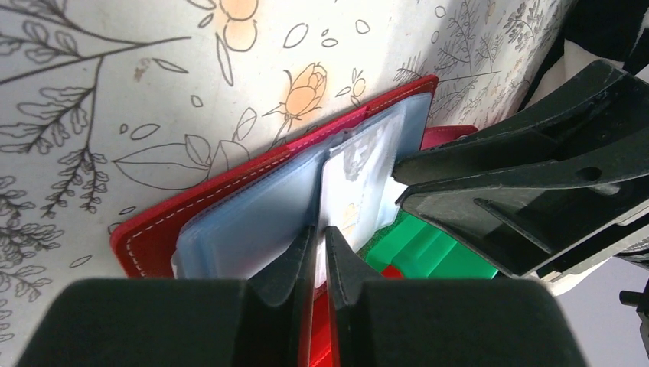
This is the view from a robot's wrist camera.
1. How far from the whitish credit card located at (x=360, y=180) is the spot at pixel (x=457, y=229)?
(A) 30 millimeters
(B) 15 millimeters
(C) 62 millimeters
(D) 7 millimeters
(C) 62 millimeters
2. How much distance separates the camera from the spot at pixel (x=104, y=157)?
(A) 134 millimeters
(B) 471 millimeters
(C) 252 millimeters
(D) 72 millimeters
(D) 72 millimeters
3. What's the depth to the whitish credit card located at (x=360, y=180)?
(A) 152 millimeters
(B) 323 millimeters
(A) 152 millimeters
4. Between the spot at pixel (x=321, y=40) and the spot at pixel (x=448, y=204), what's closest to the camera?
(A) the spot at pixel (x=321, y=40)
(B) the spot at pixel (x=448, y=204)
(A) the spot at pixel (x=321, y=40)
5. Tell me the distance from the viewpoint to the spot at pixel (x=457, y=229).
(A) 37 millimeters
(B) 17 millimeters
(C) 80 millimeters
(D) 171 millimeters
(D) 171 millimeters
